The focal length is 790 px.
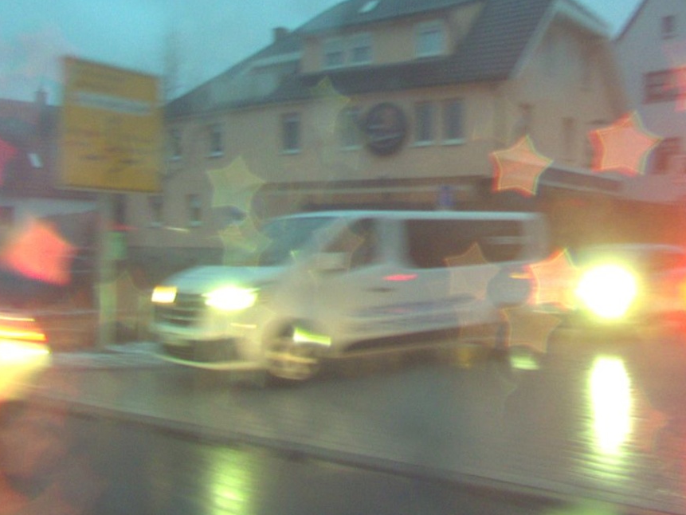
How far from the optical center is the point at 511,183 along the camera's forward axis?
2151cm

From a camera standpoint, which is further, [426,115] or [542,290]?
[426,115]

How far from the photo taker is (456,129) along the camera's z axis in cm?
2876

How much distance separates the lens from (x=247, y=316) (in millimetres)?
8217

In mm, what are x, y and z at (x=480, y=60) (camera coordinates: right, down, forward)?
(4244, -5954, 24818)

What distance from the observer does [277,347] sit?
841cm

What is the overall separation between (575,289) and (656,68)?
86.0ft

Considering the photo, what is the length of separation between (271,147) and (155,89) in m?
16.9

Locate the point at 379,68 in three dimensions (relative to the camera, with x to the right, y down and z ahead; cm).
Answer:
(123, -631, 2717)

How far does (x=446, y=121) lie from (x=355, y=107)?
3.35 m

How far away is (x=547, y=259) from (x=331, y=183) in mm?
16733

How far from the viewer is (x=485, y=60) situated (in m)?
24.7

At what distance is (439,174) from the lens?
21.4 metres

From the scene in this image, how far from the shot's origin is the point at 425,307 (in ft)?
31.9

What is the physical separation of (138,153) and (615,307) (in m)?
7.84

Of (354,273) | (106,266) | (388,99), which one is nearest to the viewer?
(354,273)

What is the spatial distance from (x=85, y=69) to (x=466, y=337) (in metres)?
6.28

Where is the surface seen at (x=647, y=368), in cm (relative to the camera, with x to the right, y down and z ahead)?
(349, 124, 947)

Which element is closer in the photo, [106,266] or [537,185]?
[106,266]

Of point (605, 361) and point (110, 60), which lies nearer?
point (605, 361)

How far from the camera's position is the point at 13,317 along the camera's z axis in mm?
5133

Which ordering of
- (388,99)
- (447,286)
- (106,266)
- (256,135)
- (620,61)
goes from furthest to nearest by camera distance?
(620,61) > (256,135) > (388,99) > (106,266) > (447,286)

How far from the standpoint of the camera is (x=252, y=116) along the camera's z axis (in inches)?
1146
